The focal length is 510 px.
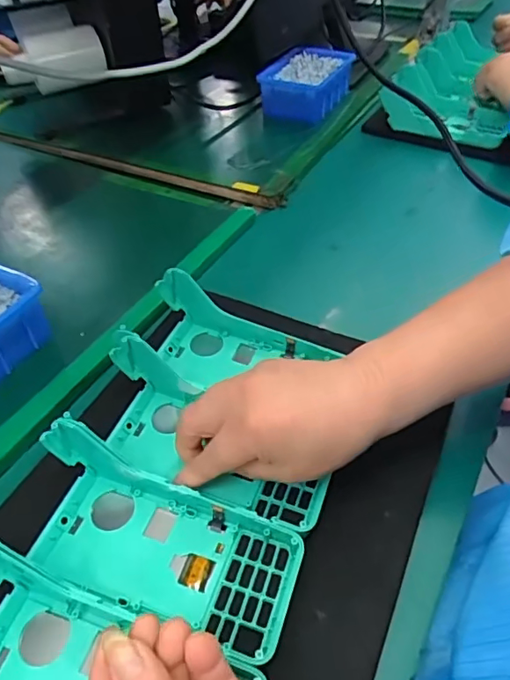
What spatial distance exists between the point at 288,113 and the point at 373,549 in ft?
1.993

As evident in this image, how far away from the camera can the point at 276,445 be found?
0.290 m

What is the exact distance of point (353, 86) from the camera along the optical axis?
0.782 metres

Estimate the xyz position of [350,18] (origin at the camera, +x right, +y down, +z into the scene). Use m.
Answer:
(0.165, -0.554, 0.887)

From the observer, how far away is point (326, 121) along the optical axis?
0.702 metres

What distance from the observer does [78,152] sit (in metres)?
0.690

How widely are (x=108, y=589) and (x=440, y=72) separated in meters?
0.822

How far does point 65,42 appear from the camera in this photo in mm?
699

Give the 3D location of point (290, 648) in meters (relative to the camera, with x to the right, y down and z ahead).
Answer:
(0.020, 0.169, 0.279)

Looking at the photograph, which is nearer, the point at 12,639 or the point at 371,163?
the point at 12,639

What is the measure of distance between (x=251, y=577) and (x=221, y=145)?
0.538m

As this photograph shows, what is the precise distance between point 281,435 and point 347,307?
0.254 m

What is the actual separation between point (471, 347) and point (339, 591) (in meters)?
0.162

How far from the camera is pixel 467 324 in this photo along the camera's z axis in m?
0.300

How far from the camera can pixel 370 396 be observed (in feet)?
0.958

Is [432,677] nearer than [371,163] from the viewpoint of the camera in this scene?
Yes

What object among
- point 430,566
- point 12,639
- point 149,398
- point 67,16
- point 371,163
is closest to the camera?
point 12,639

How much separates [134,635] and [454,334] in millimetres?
226

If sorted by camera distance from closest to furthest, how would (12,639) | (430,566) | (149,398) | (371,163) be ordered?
(12,639)
(430,566)
(149,398)
(371,163)

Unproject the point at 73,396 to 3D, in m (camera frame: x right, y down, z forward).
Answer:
(-0.138, 0.043, 0.389)

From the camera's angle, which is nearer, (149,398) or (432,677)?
(432,677)

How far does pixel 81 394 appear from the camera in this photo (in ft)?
1.285

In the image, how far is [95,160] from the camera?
2.201ft
